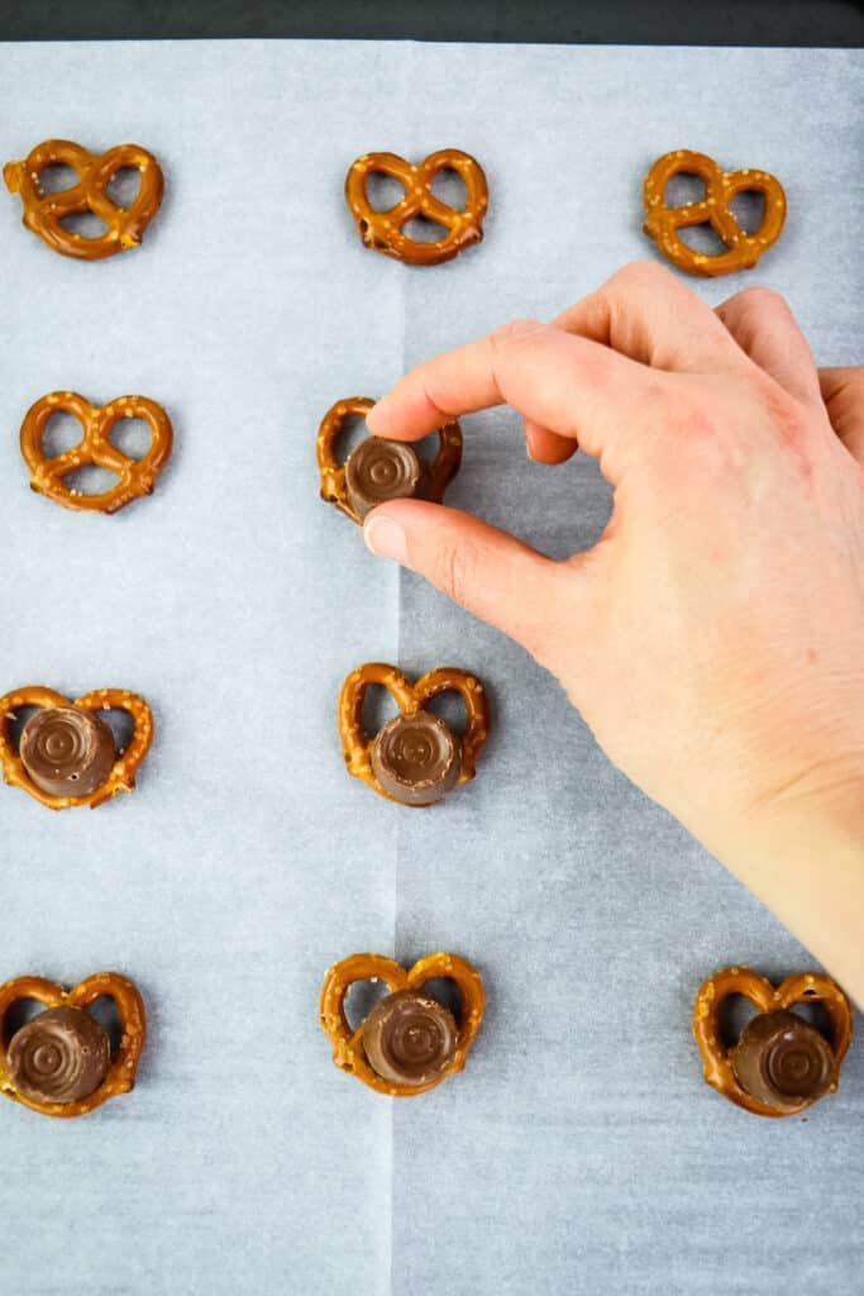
the caramel chocolate candy at (784, 1061) physical width	2 centimeters
the salted pretzel at (415, 1028) span across	3 centimeters
grip width for the twisted pretzel at (395, 984)	3 centimeters
